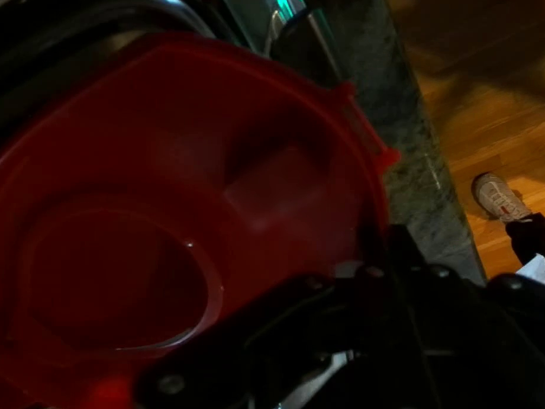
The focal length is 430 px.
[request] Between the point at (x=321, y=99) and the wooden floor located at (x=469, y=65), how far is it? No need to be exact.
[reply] 1220 millimetres.
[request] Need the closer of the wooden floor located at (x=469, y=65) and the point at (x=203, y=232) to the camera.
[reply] The point at (x=203, y=232).
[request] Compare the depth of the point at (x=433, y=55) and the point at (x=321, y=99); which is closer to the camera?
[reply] The point at (x=321, y=99).
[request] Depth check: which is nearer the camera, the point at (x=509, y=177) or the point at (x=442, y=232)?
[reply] The point at (x=442, y=232).
